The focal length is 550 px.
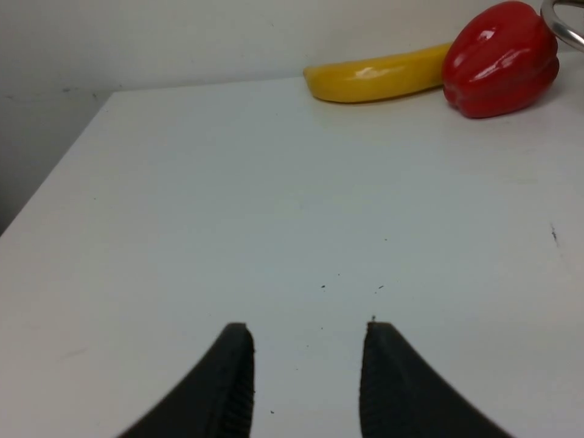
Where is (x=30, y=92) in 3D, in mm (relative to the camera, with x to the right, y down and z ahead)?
(-284, -138, 603)

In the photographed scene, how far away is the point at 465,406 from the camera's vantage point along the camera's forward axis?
3.25 inches

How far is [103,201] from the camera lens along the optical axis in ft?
1.429

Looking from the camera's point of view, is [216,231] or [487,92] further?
[487,92]

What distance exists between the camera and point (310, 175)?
1.393 ft

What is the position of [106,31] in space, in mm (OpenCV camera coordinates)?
(-184, -186, 553)

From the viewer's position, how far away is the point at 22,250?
1.311ft

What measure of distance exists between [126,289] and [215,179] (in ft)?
0.408

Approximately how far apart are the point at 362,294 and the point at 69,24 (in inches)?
16.59

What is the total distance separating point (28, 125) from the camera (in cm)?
63.1

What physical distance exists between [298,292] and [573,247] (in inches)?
6.51

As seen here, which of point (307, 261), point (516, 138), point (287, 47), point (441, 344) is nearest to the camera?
point (441, 344)

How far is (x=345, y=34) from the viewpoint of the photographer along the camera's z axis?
0.540m

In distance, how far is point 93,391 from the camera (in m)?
0.292

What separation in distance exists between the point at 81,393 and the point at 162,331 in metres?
0.053

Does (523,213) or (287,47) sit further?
(287,47)

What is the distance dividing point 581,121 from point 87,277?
0.385m

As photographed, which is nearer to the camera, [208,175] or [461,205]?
[461,205]

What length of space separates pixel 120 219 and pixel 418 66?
28.0cm

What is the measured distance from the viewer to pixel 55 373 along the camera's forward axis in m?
0.305

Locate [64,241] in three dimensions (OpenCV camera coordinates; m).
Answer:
(-0.165, 0.017, 0.400)

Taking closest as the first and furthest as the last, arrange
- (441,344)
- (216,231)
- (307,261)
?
(441,344), (307,261), (216,231)

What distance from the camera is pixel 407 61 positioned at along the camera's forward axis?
1.570 feet
